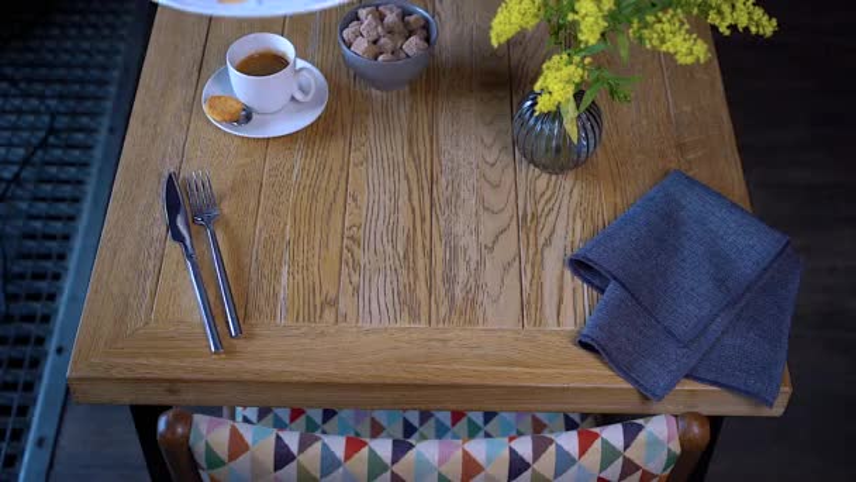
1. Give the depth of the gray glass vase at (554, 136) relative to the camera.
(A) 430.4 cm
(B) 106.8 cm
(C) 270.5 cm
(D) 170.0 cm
D
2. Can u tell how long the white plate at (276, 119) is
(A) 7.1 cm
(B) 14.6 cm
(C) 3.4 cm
B
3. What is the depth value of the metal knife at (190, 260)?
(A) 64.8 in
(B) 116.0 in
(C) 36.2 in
A
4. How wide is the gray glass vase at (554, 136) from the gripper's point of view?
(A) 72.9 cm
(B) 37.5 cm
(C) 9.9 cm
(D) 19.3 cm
C
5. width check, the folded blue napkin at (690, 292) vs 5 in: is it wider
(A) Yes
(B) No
A
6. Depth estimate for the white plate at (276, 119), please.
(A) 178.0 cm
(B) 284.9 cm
A
